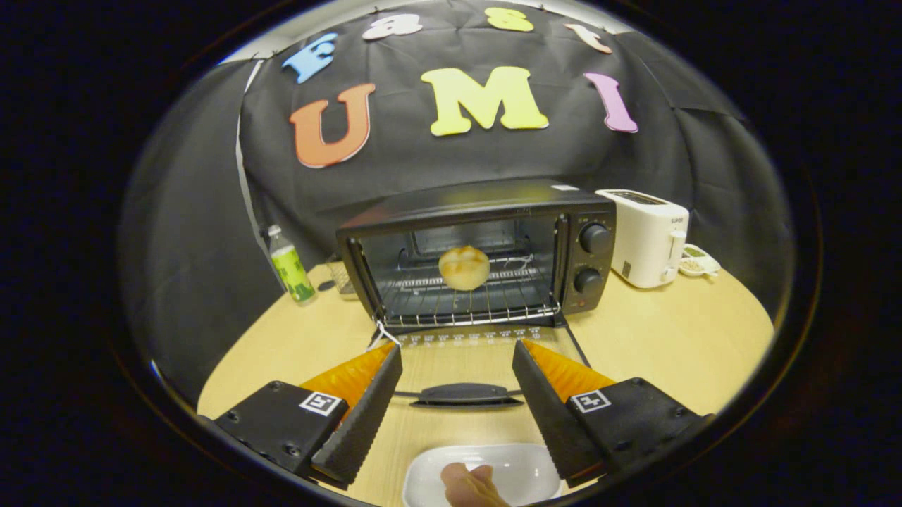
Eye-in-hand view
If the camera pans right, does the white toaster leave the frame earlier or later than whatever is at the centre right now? Later
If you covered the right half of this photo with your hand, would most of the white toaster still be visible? No
